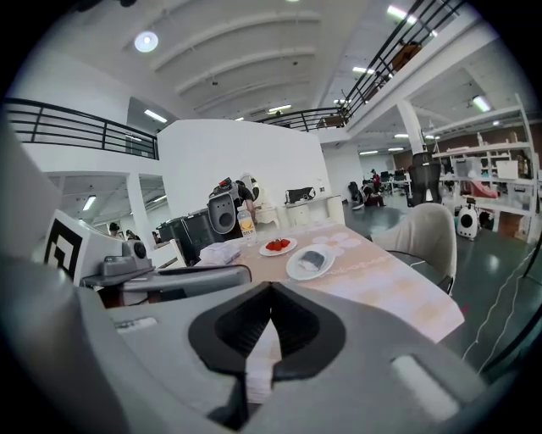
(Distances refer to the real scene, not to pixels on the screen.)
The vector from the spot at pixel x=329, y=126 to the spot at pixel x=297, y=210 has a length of 378.7 centimetres.
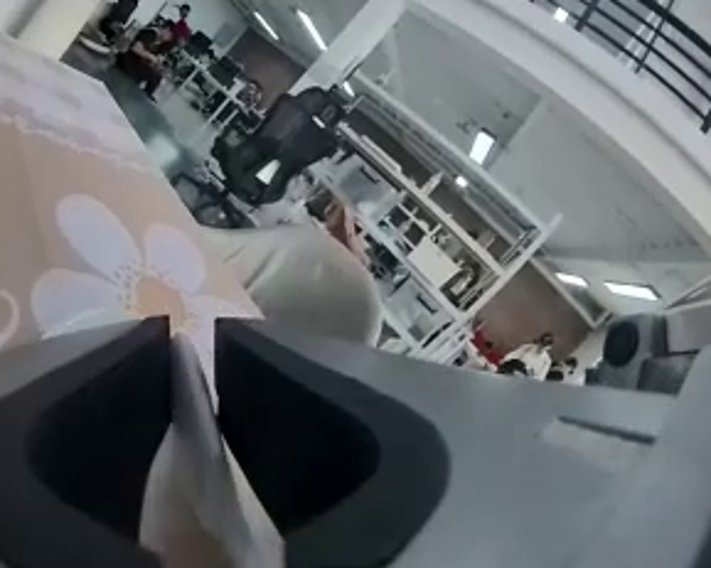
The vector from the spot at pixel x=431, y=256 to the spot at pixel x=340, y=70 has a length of 158.6 centimetres.
